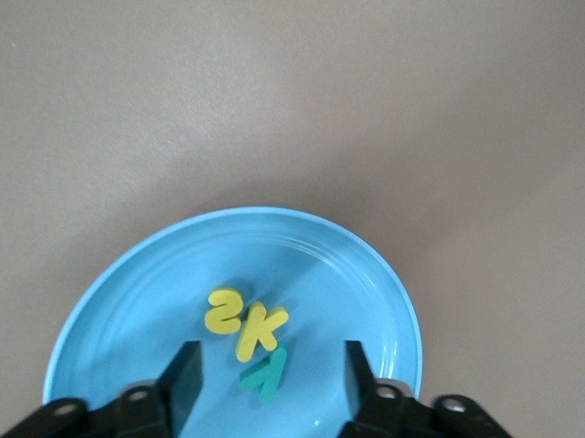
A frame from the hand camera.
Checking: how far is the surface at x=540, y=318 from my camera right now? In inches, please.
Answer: ~10.5 inches.
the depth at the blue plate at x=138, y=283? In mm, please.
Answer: ~180 millimetres.
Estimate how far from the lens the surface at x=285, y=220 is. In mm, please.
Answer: ~190 millimetres.
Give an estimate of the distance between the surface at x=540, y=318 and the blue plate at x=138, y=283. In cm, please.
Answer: ~28.3 centimetres.
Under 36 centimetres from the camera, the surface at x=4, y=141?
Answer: Yes.
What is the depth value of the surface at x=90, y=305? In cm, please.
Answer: ~16.5 centimetres.
